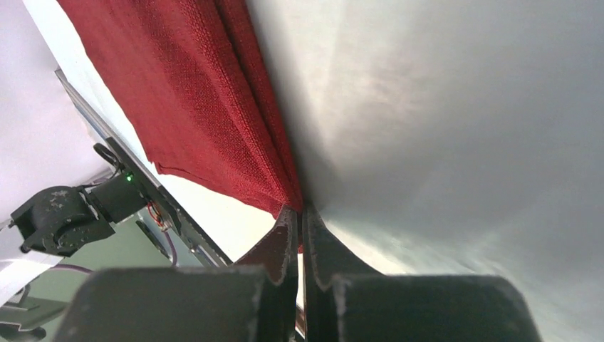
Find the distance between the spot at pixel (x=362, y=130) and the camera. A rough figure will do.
0.10 m
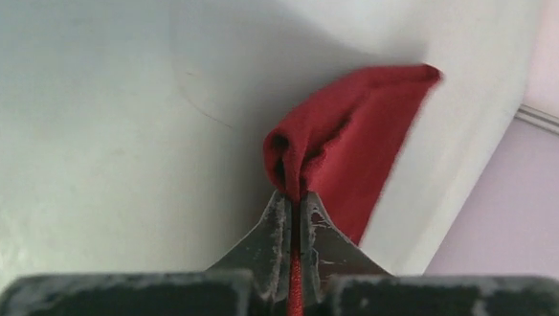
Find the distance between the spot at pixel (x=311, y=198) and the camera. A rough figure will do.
0.13 m
